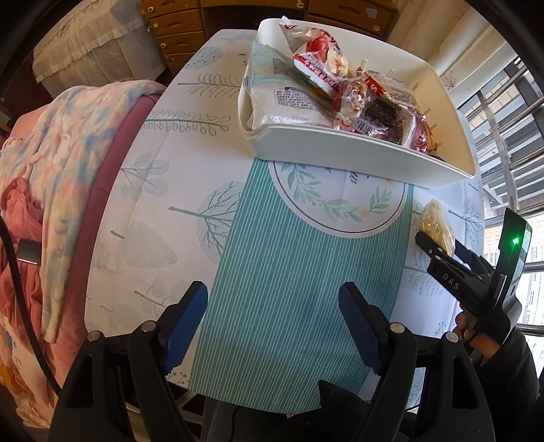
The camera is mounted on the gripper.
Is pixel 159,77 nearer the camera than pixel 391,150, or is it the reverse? pixel 391,150
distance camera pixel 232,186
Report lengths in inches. about 9.7 in
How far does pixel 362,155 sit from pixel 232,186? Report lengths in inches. about 6.1 in
